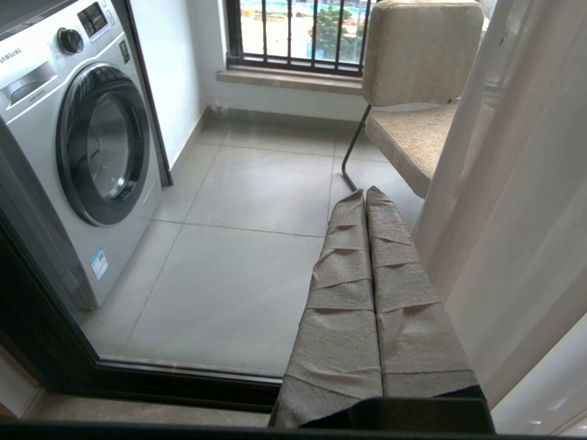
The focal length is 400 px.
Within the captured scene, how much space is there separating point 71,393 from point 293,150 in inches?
53.35

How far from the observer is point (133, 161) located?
1.404 meters

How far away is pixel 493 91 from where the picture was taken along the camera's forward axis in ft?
1.569

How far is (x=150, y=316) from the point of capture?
135.3 centimetres

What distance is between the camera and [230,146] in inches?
79.86

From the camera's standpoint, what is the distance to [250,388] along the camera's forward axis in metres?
1.126

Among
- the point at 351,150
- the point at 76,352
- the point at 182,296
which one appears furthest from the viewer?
the point at 351,150

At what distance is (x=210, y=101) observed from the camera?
86.11 inches

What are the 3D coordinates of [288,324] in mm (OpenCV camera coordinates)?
(-10, 350, 1327)

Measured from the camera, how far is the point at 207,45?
6.481 ft

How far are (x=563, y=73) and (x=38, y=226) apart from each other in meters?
1.115

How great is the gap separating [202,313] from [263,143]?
999 mm

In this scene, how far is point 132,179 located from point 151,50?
19.45 inches

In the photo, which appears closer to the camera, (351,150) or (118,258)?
(118,258)

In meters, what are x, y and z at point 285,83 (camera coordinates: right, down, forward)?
(-0.034, -0.702, 2.061)

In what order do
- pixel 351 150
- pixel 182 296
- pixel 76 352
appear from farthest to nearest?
1. pixel 351 150
2. pixel 182 296
3. pixel 76 352

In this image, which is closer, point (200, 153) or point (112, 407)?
point (112, 407)

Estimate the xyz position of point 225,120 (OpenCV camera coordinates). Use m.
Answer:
(-0.355, -0.538, 2.197)

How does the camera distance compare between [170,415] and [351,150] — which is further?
[351,150]

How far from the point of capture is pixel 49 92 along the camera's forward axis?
100.7 centimetres

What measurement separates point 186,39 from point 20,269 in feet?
4.415

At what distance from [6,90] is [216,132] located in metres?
1.245

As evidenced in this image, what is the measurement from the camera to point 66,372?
1113mm
